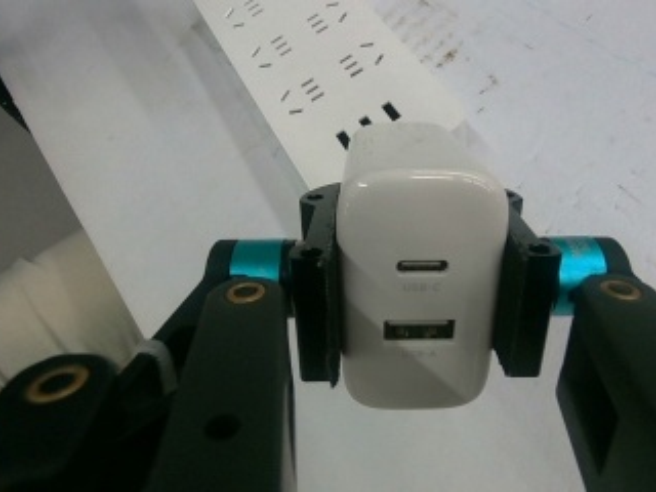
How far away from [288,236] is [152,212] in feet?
0.309

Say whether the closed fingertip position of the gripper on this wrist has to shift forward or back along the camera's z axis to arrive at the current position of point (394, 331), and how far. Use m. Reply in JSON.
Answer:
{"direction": "back", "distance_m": 0.019}

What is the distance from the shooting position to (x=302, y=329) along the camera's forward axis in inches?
3.31

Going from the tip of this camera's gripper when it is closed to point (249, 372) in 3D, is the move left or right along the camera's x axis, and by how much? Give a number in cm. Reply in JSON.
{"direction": "left", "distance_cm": 3.0}

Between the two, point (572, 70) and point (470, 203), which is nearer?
point (470, 203)

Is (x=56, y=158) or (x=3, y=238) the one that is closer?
(x=56, y=158)

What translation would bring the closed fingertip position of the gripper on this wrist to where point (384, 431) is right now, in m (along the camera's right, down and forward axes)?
(0.006, 0.079, 0.091)

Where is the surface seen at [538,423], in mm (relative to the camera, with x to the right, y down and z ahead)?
(91, 77, 185)

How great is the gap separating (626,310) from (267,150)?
24.0cm

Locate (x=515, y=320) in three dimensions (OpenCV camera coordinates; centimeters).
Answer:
(3.6, 1.4, 8.3)

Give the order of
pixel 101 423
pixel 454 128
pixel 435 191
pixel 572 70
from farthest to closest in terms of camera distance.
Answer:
pixel 572 70
pixel 454 128
pixel 435 191
pixel 101 423

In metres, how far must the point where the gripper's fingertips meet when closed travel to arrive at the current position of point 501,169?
0.148

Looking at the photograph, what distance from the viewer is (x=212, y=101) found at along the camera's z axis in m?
0.307

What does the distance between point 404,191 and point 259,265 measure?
3.0cm

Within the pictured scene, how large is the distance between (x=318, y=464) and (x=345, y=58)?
0.210m

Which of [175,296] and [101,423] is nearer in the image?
[101,423]

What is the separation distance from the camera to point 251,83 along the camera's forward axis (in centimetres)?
26.2

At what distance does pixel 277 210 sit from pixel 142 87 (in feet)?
0.513

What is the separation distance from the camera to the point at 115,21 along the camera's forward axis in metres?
0.368

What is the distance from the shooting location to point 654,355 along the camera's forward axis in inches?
2.17

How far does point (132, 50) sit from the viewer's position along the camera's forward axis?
0.350 metres

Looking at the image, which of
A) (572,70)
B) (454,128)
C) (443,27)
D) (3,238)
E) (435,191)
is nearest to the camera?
(435,191)

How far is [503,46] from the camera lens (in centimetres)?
25.8

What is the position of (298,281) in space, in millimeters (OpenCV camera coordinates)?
(-5, 6, 81)

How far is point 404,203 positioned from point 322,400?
159 millimetres

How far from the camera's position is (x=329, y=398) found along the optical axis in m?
0.215

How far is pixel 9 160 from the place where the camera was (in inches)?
40.85
